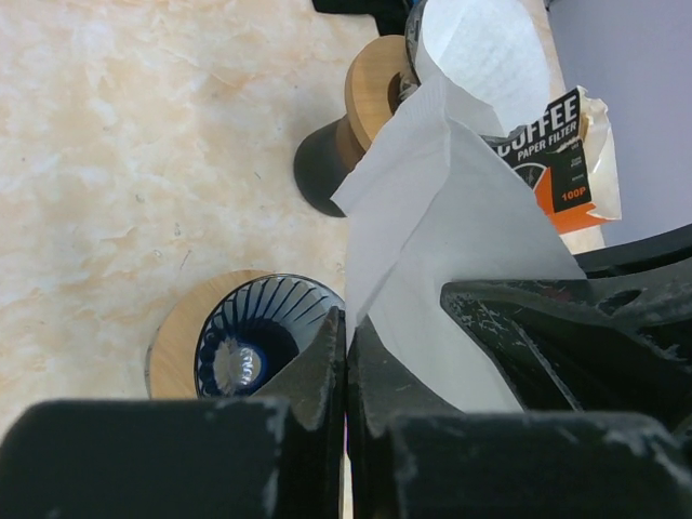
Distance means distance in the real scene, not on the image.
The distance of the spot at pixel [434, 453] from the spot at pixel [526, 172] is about 54.8 cm.
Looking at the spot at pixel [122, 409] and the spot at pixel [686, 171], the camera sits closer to the spot at pixel [122, 409].
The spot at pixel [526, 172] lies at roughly 52.9 cm from the camera.
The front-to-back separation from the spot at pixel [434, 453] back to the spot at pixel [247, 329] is 26.4 cm.
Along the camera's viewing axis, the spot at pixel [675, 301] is 8.1 cm out.
